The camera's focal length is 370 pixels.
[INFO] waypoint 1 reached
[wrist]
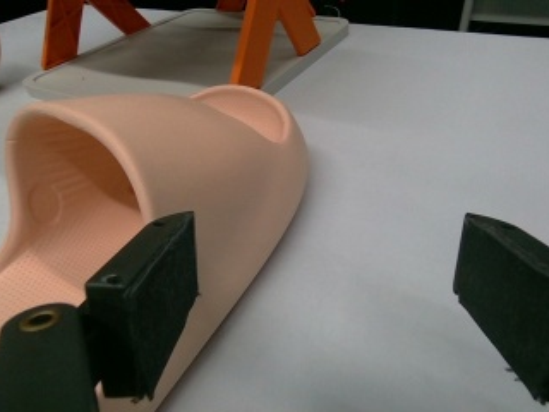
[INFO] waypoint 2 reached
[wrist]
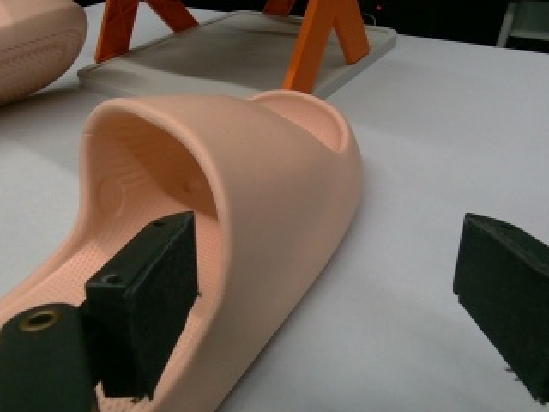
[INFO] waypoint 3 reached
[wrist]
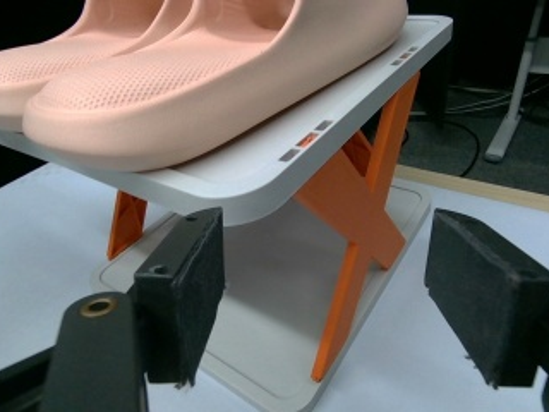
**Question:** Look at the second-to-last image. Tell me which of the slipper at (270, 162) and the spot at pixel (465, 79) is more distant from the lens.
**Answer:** The spot at pixel (465, 79).

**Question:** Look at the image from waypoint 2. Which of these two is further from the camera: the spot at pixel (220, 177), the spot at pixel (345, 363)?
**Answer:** The spot at pixel (345, 363).

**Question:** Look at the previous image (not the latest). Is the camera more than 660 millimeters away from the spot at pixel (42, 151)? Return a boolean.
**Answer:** False

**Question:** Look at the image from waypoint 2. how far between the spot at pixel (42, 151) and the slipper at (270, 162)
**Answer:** 224 millimeters.

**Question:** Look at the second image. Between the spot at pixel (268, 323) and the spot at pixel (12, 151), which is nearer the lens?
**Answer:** The spot at pixel (268, 323).

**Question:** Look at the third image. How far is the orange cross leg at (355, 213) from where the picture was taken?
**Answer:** 205 millimeters.

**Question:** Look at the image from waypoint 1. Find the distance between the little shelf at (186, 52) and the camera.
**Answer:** 387 millimeters.

